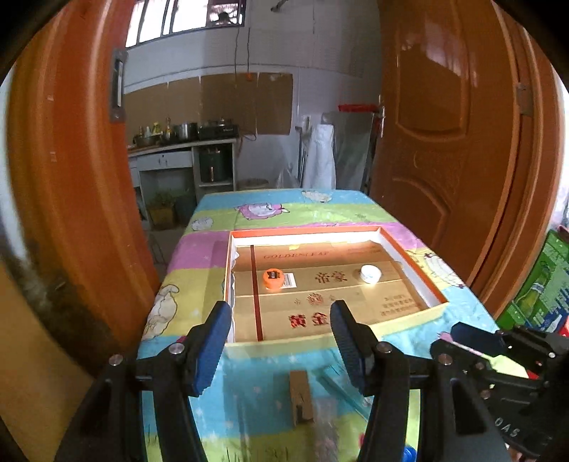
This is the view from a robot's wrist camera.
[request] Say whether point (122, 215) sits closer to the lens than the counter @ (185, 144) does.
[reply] Yes
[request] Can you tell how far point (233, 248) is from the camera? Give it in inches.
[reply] Roughly 14.4 in
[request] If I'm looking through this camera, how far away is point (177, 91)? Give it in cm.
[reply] Roughly 153.0 cm
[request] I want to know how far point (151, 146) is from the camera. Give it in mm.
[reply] Roughly 1377 mm
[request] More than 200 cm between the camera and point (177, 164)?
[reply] No
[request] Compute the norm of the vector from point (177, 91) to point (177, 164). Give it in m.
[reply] Roughly 0.886 m
